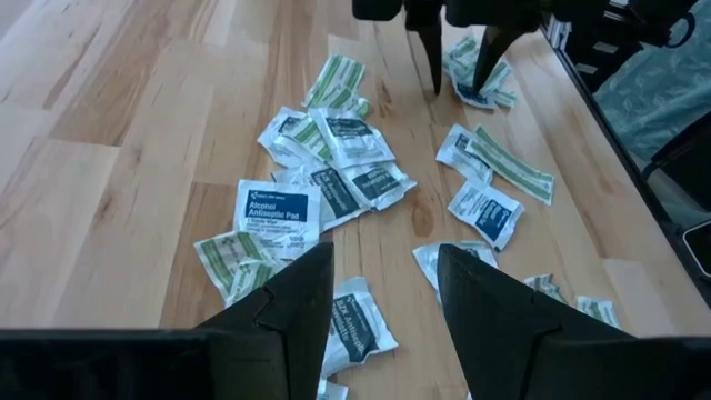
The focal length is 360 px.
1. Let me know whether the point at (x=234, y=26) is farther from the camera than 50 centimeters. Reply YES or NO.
NO
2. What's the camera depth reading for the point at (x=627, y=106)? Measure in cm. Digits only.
209.3
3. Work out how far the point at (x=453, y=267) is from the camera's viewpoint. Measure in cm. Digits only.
9.2
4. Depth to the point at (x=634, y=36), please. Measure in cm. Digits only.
60.1
